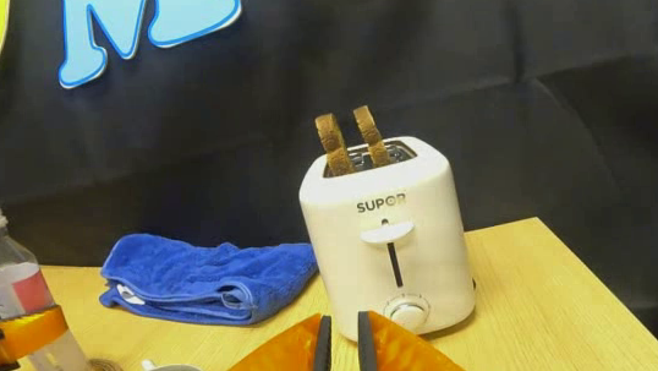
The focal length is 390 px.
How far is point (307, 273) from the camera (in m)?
0.443
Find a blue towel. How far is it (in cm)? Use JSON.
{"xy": [176, 281], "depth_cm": 45.1}
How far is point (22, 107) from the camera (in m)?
0.536
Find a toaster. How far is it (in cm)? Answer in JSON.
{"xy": [383, 216], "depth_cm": 26.7}
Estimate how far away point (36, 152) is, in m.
0.550
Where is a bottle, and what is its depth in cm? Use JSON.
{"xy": [29, 295], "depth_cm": 21.7}
